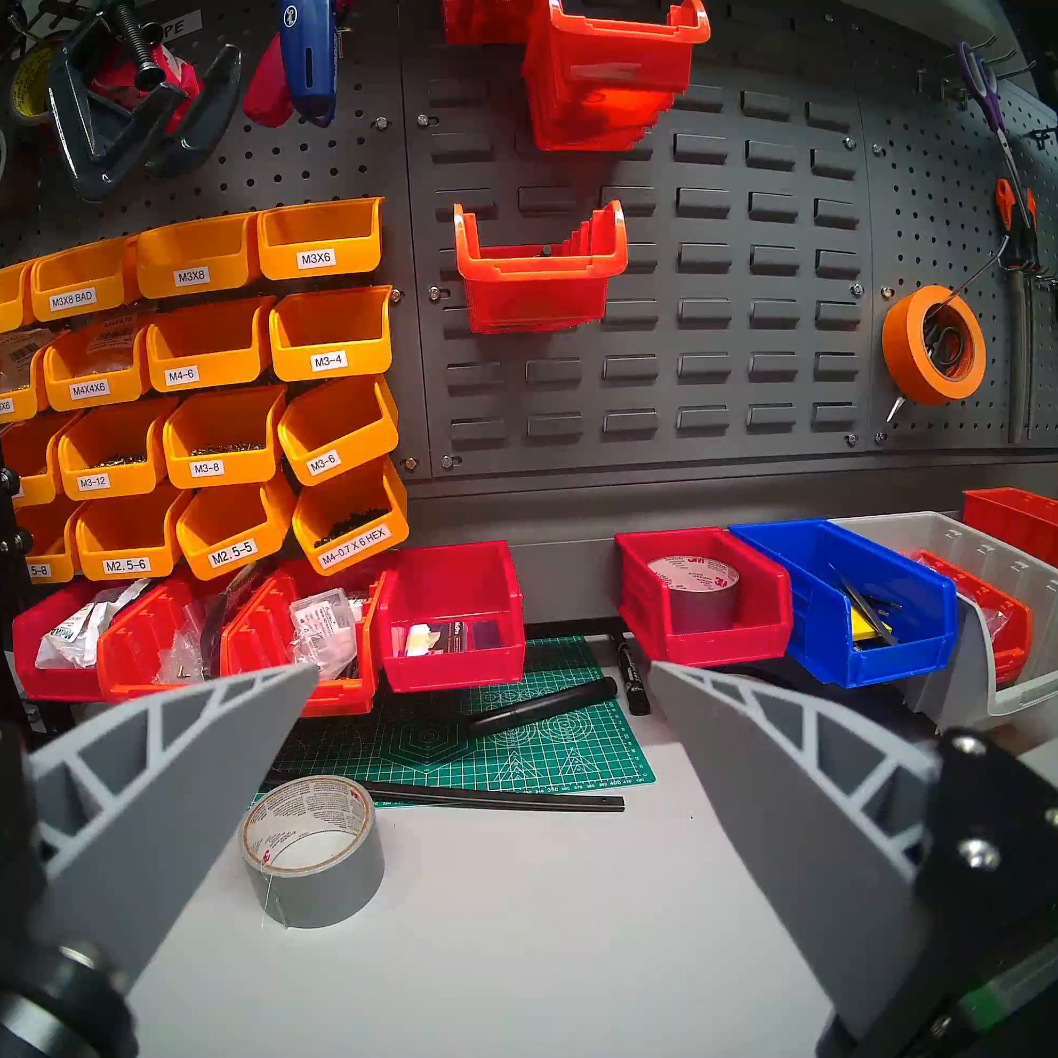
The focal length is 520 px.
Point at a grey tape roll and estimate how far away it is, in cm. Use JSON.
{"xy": [309, 839], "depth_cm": 34.6}
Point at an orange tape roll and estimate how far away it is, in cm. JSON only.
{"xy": [920, 380], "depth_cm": 43.5}
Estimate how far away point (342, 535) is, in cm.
44.3
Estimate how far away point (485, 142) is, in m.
0.417
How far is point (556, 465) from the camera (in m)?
0.500
